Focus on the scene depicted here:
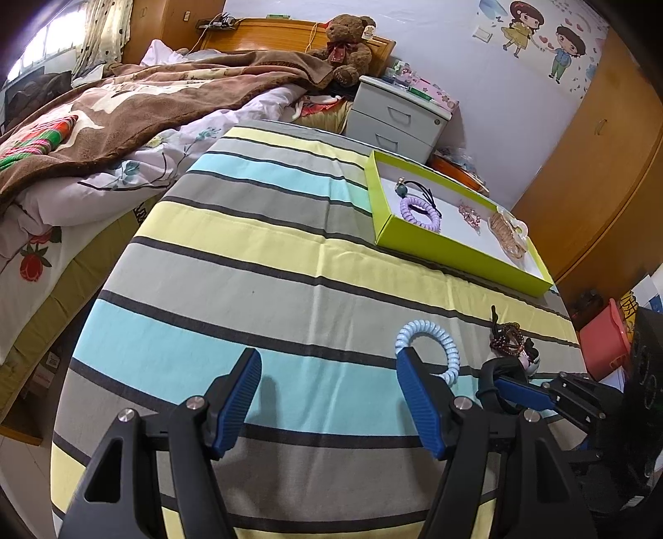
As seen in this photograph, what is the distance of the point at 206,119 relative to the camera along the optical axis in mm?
410

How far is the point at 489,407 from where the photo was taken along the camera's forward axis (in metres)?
0.15

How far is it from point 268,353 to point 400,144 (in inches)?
41.76

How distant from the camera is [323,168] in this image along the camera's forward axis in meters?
0.28

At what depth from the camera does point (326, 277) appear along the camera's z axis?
182mm

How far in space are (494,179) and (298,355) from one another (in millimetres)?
1587

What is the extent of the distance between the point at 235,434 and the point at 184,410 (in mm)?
20

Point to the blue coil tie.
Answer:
(429, 346)

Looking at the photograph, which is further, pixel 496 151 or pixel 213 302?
pixel 496 151

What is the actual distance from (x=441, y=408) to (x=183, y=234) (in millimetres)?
193

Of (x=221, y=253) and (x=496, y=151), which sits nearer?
(x=221, y=253)

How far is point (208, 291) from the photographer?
0.489ft

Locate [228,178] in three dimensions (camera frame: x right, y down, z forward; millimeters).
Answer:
(-98, -106, 223)

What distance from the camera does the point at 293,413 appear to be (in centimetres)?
12.1

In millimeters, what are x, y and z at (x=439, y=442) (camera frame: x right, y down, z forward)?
(34, 48, 62)

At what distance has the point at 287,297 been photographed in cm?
16.4

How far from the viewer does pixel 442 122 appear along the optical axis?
2.559 feet

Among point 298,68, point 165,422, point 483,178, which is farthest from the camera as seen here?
point 483,178
